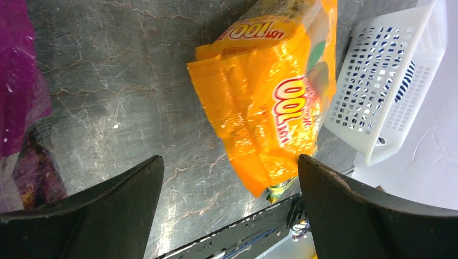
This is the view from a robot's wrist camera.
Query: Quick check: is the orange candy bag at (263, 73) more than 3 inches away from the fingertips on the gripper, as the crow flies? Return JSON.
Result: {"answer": false}
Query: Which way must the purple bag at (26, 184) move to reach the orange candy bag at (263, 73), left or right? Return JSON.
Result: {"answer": "right"}
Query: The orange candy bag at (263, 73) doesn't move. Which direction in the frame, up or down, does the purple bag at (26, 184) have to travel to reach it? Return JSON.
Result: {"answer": "up"}
